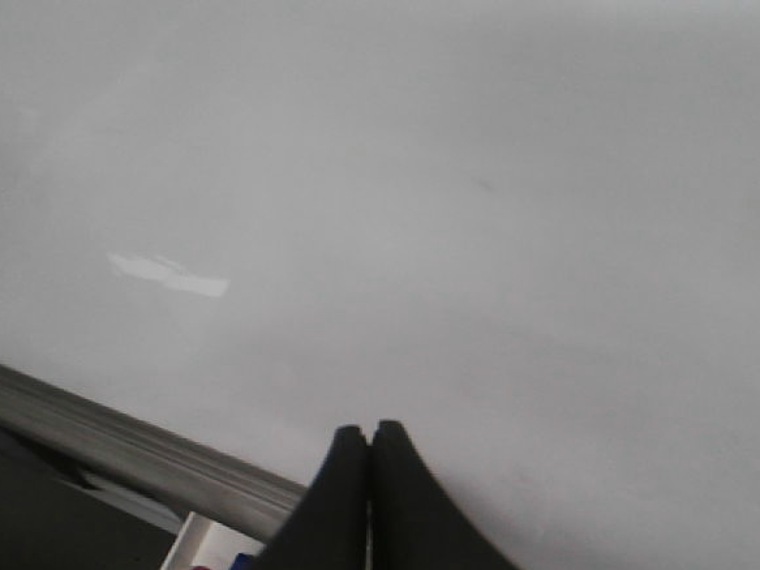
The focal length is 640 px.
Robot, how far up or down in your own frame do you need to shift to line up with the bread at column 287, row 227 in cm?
I don't see any bread in this image.
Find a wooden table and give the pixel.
No wooden table in view, so I can't say.
